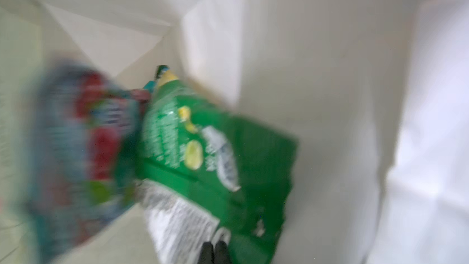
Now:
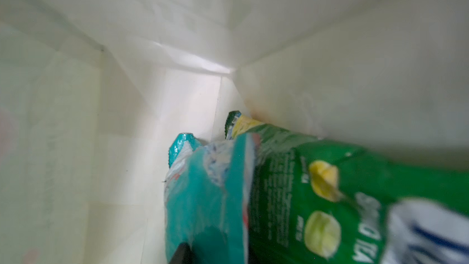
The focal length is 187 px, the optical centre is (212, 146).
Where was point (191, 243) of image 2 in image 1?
moved
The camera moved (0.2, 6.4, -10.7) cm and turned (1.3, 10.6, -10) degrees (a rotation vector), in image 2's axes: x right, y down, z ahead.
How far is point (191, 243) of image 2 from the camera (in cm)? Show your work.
Match in image 1: it moved, so can't triangulate
Depth ≈ 9.1 cm
